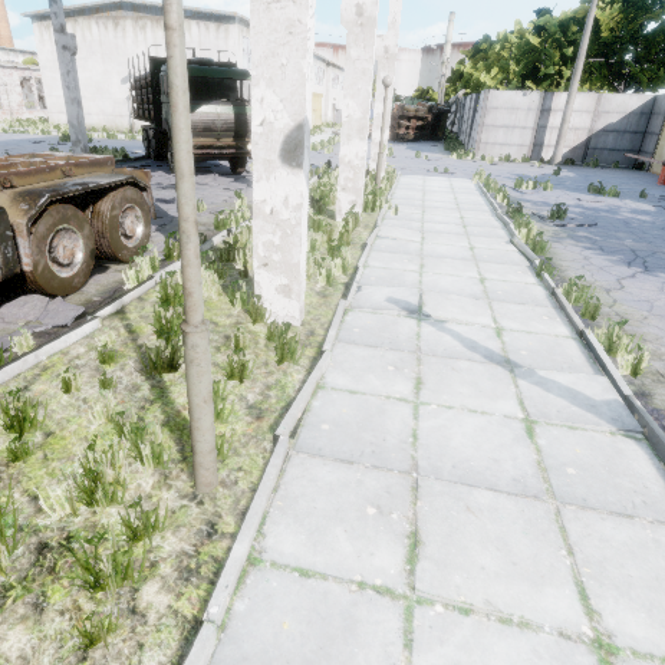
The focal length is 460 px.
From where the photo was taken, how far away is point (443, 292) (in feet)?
23.8

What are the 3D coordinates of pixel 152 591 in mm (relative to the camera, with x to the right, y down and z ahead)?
(-1046, 1487, 2690)

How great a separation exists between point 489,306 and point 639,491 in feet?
11.5

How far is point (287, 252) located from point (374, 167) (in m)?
13.0

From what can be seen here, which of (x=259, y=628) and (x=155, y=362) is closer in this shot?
(x=259, y=628)

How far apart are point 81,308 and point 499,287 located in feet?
20.4

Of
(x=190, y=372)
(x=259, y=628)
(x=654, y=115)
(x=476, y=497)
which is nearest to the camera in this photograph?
(x=259, y=628)

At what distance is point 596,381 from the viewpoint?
503cm

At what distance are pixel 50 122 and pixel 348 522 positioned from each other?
42751mm

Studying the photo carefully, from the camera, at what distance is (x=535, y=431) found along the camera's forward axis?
14.0ft

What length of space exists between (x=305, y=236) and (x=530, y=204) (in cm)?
1143

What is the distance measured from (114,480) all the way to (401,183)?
16363 mm

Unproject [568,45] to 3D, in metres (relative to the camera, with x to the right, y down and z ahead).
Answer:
(12.75, -15.68, 24.92)

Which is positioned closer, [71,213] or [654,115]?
[71,213]

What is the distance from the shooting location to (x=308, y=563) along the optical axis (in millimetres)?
2931

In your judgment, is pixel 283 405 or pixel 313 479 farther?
pixel 283 405

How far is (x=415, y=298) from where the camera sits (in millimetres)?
6800

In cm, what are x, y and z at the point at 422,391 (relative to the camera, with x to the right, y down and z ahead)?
(90, 58, 473)

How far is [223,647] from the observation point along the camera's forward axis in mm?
2464

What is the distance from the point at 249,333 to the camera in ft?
16.9

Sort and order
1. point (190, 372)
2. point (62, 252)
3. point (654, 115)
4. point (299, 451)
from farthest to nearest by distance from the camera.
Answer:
point (654, 115), point (62, 252), point (299, 451), point (190, 372)

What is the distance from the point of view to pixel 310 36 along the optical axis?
4.54 metres

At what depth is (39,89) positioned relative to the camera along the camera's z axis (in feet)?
194
